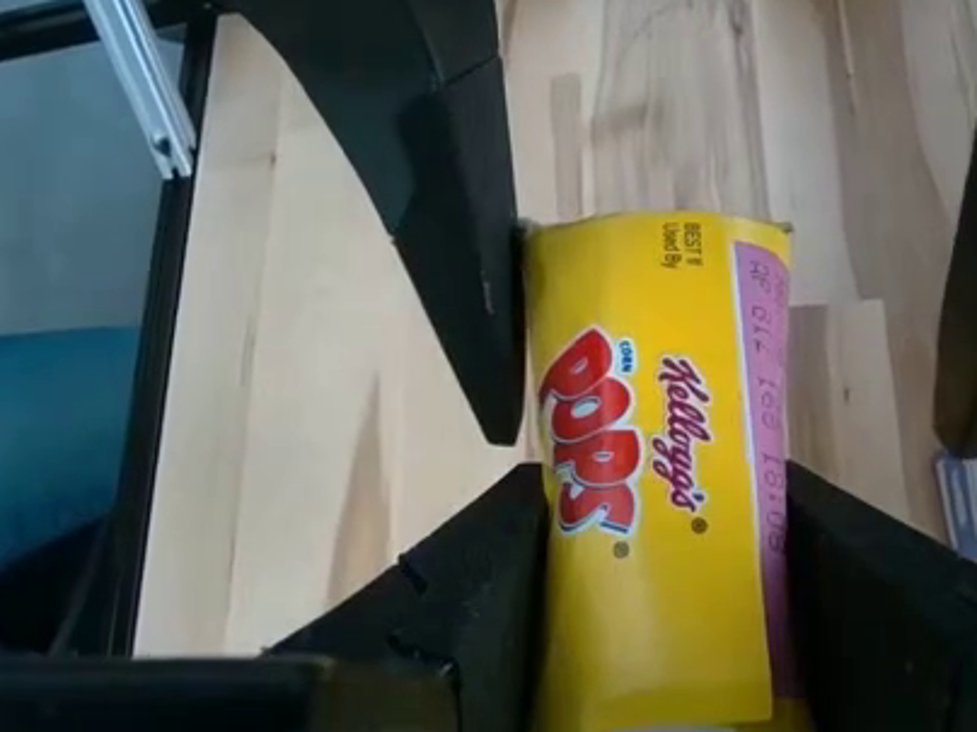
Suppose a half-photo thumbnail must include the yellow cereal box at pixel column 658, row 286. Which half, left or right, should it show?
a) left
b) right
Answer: b
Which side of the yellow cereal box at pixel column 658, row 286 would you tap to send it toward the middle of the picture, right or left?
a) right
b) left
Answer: a
